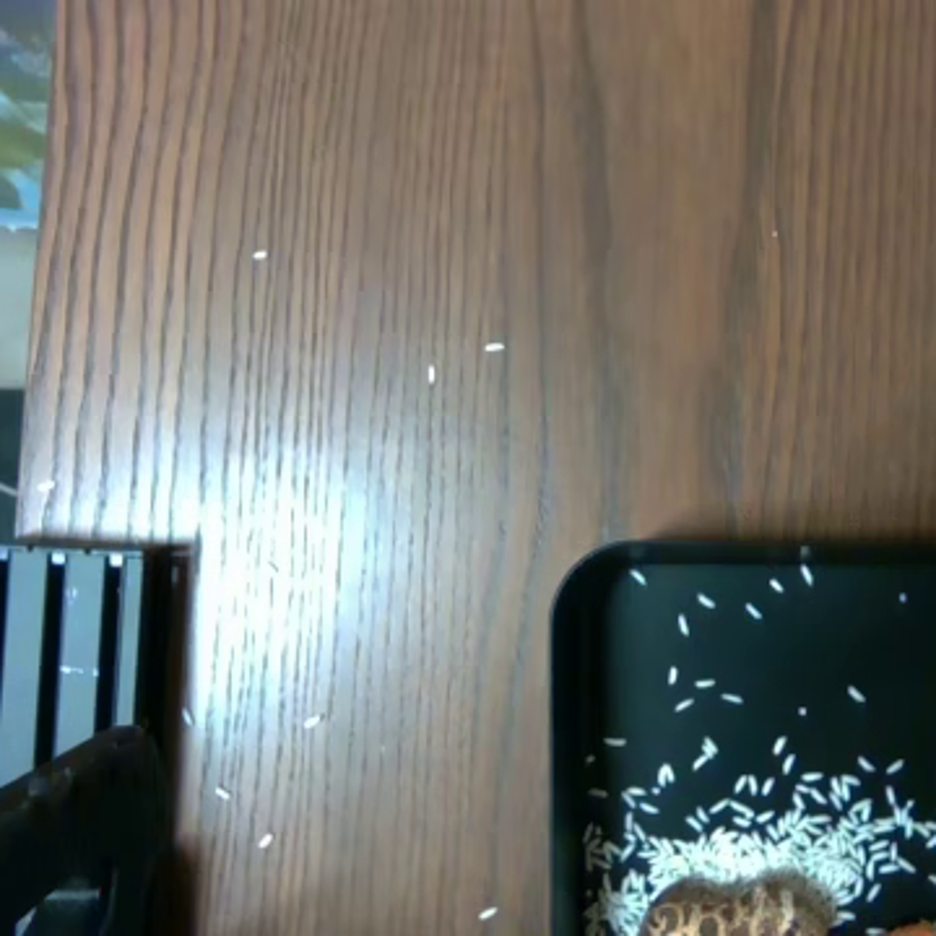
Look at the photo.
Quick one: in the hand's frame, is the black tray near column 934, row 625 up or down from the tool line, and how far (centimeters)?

Down: 10 cm

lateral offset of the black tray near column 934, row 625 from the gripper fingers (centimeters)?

Right: 13 cm

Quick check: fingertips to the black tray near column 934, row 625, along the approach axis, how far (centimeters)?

16 cm

